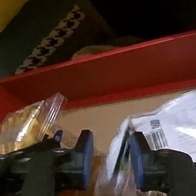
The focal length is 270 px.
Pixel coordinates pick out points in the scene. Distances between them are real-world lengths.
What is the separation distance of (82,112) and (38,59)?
9.7 cm

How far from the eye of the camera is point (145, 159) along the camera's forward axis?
3.97 inches

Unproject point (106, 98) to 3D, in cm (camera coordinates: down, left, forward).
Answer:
(0.0, -0.9, 30.8)

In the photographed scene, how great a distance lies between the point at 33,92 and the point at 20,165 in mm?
237

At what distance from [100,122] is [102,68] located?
2.54 inches

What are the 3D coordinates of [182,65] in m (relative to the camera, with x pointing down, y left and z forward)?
(-0.030, -0.080, 0.251)

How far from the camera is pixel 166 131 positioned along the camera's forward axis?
0.759 feet

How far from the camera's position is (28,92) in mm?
324

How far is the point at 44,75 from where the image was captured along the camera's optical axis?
290 millimetres

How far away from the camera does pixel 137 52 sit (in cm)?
24.2

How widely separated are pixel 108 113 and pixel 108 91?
24 millimetres

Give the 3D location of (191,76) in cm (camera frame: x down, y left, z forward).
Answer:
(-2.0, -9.3, 26.3)

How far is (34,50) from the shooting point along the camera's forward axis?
1.139 feet

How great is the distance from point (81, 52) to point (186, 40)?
171 mm

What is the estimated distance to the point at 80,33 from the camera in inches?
15.18

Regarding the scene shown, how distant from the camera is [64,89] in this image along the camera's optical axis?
30.8 centimetres

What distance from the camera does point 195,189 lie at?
0.071 m
